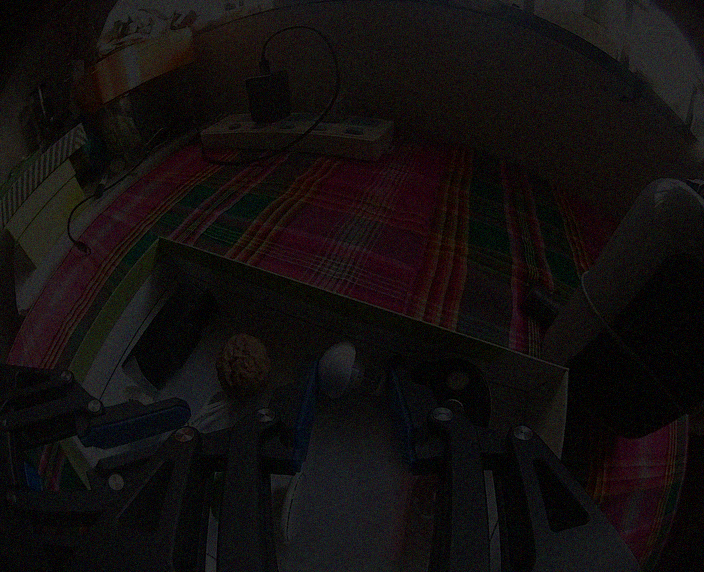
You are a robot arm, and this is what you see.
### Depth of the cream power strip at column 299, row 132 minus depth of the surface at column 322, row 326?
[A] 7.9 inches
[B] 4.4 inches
B

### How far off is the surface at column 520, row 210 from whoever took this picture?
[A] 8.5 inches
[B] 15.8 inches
A

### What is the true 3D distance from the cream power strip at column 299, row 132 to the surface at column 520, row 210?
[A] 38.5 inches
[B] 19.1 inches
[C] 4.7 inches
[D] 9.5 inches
D

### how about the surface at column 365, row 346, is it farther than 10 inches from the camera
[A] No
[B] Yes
A

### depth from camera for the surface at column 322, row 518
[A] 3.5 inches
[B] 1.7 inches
A

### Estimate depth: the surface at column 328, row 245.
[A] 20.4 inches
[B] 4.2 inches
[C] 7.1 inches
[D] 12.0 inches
C

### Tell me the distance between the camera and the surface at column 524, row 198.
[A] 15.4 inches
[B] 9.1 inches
B

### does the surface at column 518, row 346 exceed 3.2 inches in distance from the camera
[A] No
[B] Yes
B

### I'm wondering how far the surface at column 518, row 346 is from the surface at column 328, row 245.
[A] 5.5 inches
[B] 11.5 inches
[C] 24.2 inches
A

